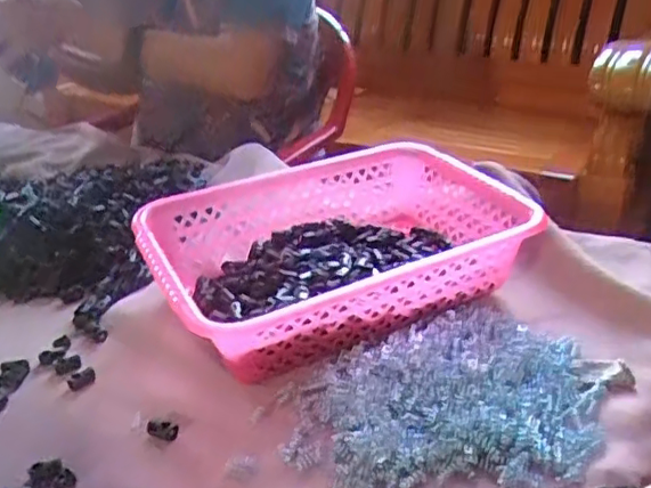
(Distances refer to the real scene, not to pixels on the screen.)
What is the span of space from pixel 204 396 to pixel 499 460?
209mm

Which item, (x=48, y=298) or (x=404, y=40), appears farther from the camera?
(x=404, y=40)

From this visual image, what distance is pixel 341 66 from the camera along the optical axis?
1221 mm

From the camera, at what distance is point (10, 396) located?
0.501 m

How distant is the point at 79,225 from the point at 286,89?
492mm

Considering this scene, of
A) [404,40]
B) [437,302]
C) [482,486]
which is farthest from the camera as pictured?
[404,40]

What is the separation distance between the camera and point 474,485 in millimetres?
404

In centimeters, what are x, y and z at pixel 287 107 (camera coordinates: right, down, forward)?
(-6.1, -22.0, 108.3)

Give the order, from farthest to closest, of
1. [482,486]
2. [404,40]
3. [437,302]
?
[404,40] > [437,302] > [482,486]

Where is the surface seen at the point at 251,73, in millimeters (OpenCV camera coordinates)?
(-112, -258, 1016)

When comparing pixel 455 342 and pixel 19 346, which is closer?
pixel 455 342

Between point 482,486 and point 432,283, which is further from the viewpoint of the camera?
point 432,283

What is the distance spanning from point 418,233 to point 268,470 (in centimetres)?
30.9

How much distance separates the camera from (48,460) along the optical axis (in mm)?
432

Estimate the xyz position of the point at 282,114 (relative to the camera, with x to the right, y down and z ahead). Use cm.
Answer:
(-7.0, -21.0, 109.2)

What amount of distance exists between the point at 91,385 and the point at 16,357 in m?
0.080

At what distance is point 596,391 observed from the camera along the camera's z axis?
0.464 m

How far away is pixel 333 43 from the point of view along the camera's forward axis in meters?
1.190

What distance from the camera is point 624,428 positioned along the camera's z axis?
440mm

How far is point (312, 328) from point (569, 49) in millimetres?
1816

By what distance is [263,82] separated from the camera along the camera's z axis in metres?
1.033

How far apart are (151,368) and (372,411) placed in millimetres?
184

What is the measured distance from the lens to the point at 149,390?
494mm
